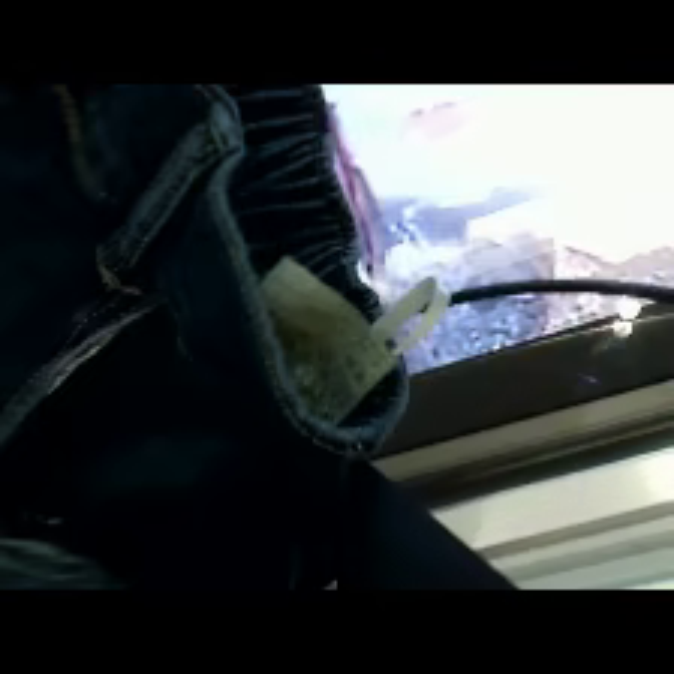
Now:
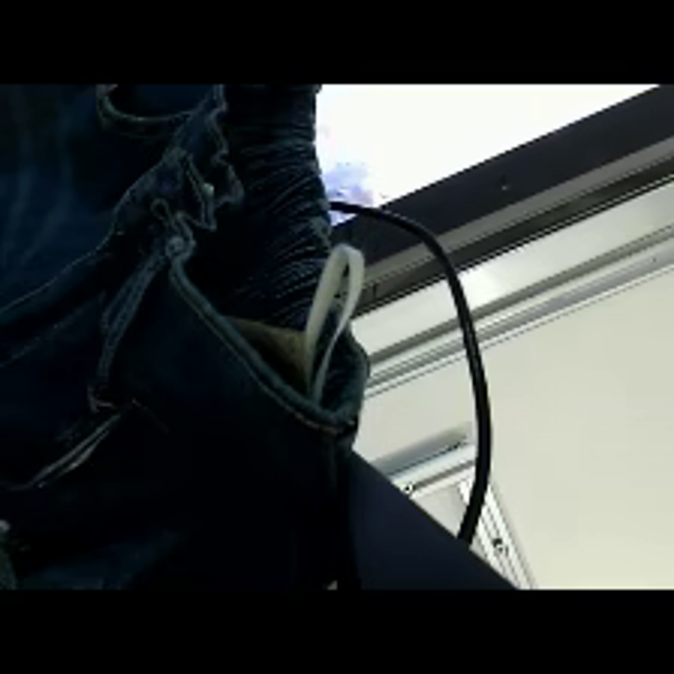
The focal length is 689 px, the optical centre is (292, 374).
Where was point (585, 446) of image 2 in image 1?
out of view
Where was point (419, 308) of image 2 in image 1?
[636, 484]
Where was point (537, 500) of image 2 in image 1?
out of view
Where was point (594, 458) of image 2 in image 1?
out of view
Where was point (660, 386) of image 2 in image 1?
out of view
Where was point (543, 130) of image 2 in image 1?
out of view
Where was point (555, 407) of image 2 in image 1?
out of view
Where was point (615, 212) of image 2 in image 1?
out of view
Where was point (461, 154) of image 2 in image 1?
out of view
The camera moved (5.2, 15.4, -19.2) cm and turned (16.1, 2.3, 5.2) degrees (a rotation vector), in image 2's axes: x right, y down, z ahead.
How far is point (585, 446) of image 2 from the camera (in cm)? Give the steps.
Match in image 1: out of view, so can't triangulate
Depth ≈ 48.3 cm
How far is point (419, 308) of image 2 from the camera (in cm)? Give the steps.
Match in image 1: (636, 484)
Lens distortion: small
With the camera's turn undone = (636, 484) rotated by (-16.1, -2.3, -5.2) degrees = (647, 659)
Disparity in y = 659 − 308 = 351 px
Pixels from centre = 659 − 374 = 285 px
Depth = (focal length × move down − pixels from centre × move ahead) / disparity = (689 × 15.4 − 285 × (-19.2)) / 351 = (10610.6 − (-5472)) / 351 = 16082.6 / 351 = 45.8 cm
